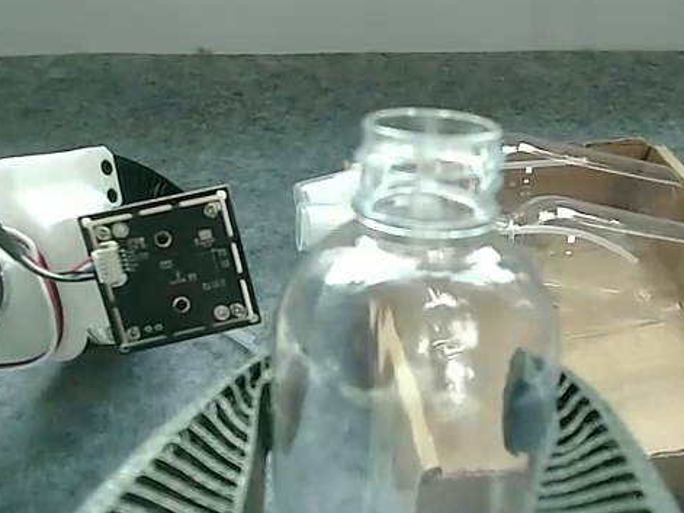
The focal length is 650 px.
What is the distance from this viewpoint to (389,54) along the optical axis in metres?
0.465

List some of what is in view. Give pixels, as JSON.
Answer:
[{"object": "uncapped bottle", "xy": [407, 266]}]

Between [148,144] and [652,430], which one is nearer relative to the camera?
[652,430]

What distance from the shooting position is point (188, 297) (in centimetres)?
18.4

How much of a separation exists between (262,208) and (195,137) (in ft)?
0.259

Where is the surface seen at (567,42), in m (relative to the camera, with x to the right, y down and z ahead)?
(0.165, -0.157, 0.468)

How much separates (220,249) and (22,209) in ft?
0.215

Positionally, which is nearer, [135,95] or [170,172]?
[170,172]

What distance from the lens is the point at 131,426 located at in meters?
0.246

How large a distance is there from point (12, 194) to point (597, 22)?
1.343ft

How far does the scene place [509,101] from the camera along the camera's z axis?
42.2cm

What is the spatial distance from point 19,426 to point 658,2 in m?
0.465

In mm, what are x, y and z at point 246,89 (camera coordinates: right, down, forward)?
(-62, -109, 428)

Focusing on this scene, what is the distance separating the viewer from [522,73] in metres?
0.449

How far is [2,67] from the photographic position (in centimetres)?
44.0

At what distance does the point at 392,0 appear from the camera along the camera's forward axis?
1.440 feet

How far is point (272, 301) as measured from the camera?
0.292 m

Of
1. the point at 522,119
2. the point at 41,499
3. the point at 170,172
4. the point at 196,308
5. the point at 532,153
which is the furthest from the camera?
the point at 522,119
